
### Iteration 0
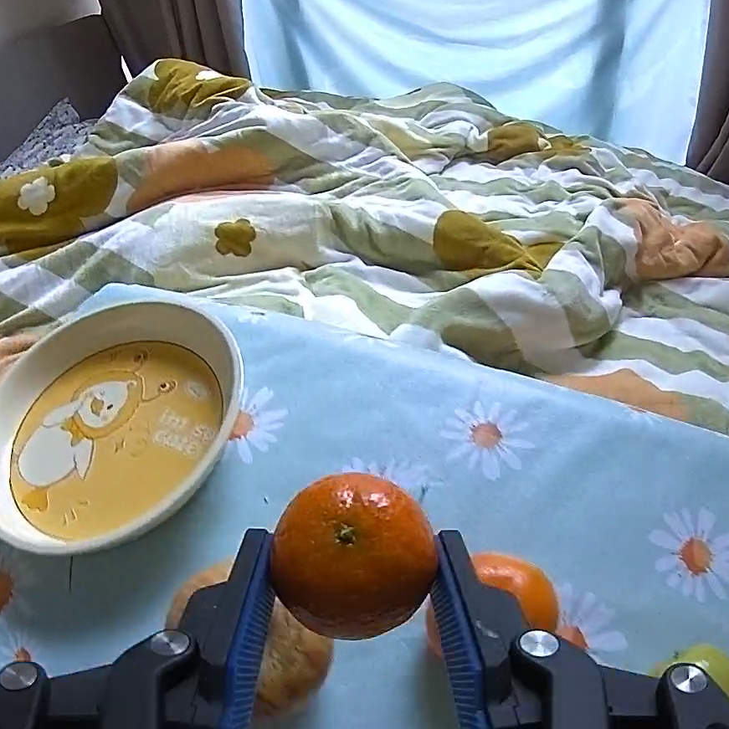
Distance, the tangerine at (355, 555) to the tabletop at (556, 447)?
The distance is about 0.227 meters.
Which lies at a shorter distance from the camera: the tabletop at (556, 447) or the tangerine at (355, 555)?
the tangerine

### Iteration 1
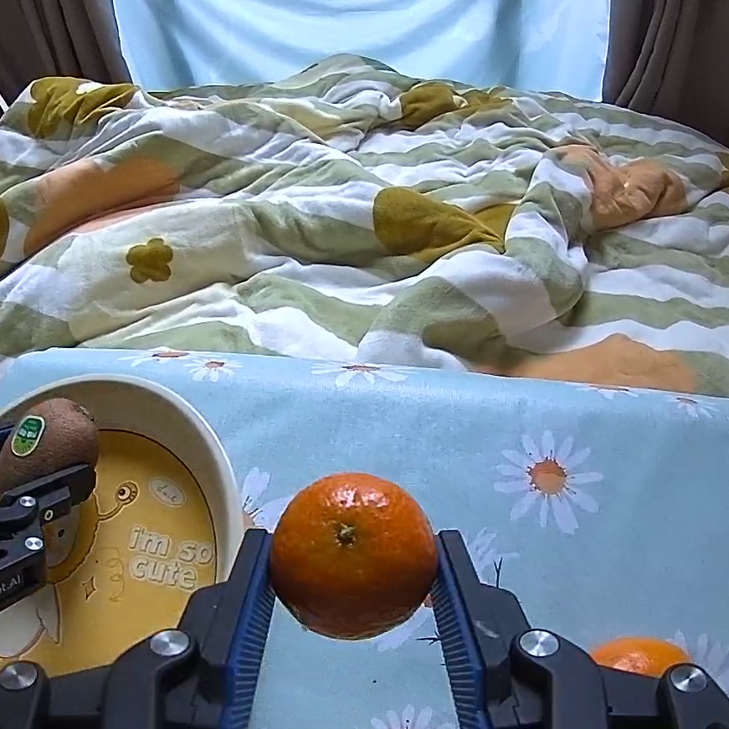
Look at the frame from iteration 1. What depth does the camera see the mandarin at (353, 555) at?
0.098 meters from the camera.
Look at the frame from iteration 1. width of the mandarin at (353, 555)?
Something like 0.035 meters.
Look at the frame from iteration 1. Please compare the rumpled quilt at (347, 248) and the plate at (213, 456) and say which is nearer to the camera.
The plate, I think.
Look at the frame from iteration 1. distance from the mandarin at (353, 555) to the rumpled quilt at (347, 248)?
It comes to 0.570 meters.
